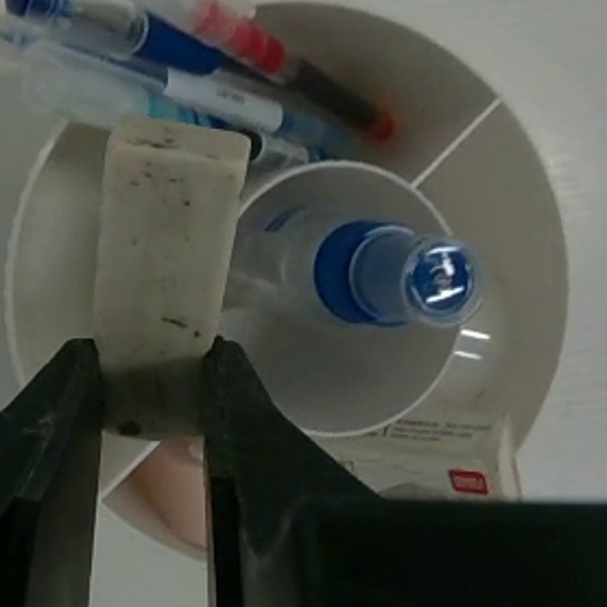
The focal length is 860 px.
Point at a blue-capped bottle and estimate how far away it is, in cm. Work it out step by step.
Position in the image: (315, 263)
Edges: (346, 326), (368, 219)
Apparent size = sqrt((368 - 346)^2 + (326 - 219)^2) = 109 px
Physical size: about 2.3 cm
Distance = focal length * physical size / apparent size = 860 * 2.3 / 109 = 18.1 cm
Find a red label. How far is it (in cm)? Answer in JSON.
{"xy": [466, 481], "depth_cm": 20.8}
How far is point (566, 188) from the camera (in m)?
0.321
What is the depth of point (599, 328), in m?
0.325
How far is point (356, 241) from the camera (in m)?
0.177
